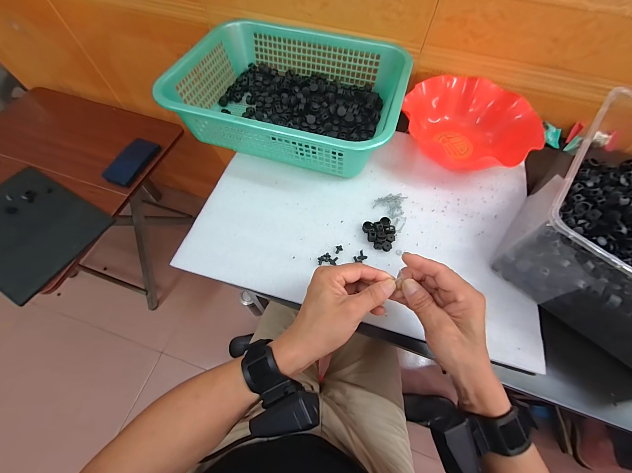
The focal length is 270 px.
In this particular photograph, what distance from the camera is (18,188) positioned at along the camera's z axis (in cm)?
71.1

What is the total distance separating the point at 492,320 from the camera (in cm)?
36.5

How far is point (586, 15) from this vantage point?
0.404 metres

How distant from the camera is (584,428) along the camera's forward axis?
919 millimetres

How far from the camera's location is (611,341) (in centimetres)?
32.4

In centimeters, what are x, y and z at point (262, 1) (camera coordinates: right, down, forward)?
(-10.6, -46.5, 52.9)

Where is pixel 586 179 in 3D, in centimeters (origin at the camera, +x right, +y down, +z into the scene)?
(40.6, -8.6, 40.2)

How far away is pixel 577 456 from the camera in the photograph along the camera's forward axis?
0.930 meters

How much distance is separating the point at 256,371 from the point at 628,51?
72.6 cm

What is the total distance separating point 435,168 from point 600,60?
0.311 metres

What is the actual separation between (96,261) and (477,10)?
1517 millimetres

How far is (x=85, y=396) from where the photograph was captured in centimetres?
147.2

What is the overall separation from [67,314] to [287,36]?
62.64 inches

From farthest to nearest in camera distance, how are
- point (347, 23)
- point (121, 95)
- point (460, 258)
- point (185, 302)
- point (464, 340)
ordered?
point (185, 302), point (121, 95), point (347, 23), point (460, 258), point (464, 340)

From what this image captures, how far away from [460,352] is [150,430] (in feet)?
1.033

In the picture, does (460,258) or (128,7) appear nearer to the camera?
(460,258)

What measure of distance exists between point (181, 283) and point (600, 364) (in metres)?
1.260

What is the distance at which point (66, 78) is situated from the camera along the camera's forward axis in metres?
0.929

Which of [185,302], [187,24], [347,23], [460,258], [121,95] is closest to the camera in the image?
[460,258]

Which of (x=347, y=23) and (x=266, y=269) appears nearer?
(x=266, y=269)

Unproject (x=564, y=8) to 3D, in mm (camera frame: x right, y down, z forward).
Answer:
(373, -344, 403)

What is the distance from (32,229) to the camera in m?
0.664

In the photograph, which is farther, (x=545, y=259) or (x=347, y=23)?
(x=347, y=23)
